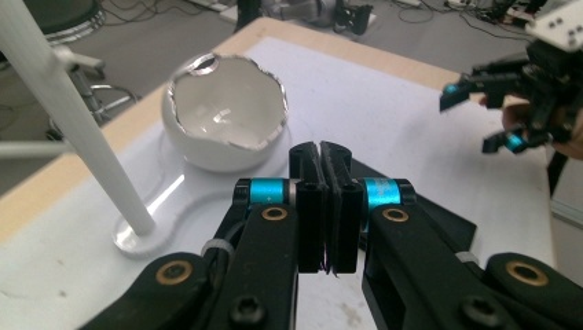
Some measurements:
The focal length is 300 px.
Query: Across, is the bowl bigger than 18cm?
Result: No
